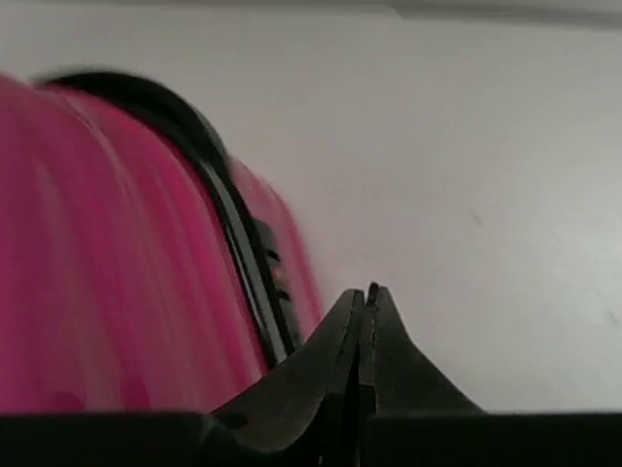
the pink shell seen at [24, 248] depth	13.1 centimeters.
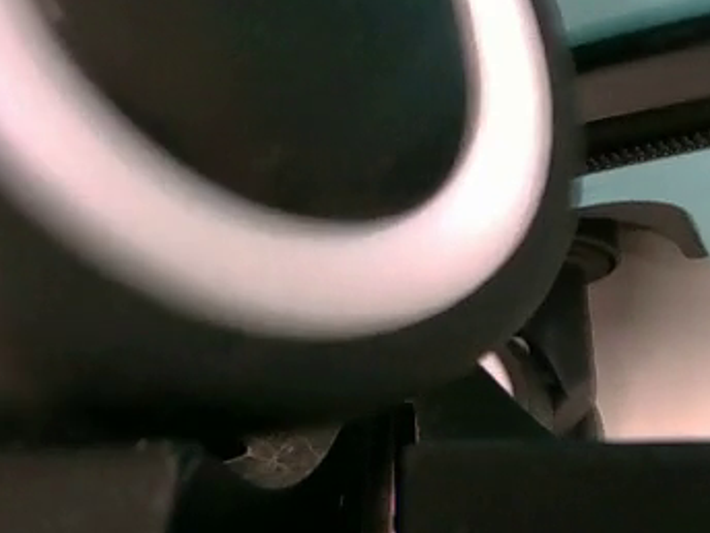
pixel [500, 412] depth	8.5 centimeters.
